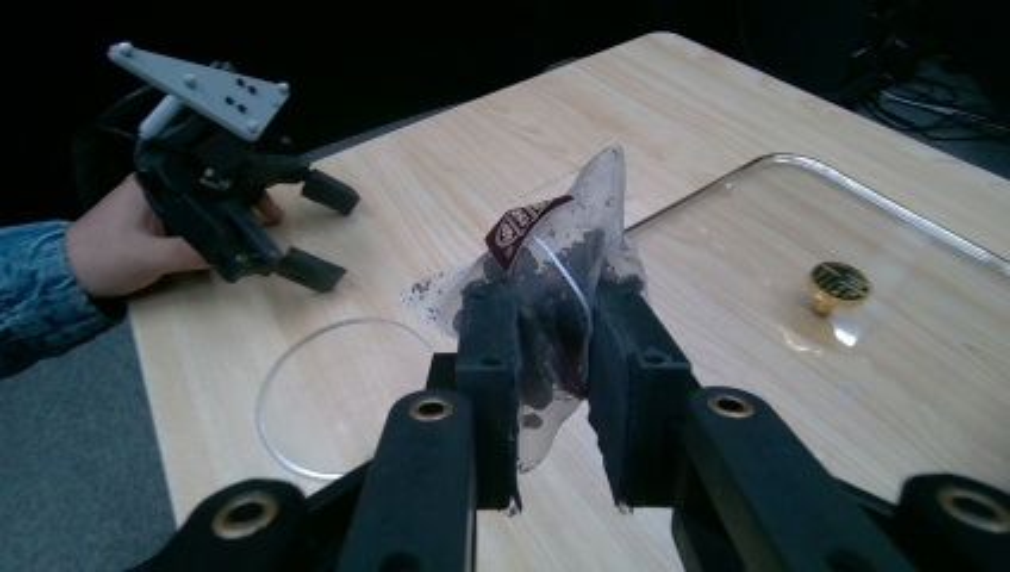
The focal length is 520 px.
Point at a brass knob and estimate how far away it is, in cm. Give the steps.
Location: (842, 284)
Opposite edges: (813, 291), (867, 279)
Size in pixels = √((867 - 813)² + (291 - 279)²) = 55 px
Real size ≈ 3.4 cm
Distance from the camera = focal length × real size / size in pixels = 520 × 3.4 / 55 = 32.1 cm
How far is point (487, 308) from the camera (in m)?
0.092
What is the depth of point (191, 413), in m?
0.302
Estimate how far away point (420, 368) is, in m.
0.315
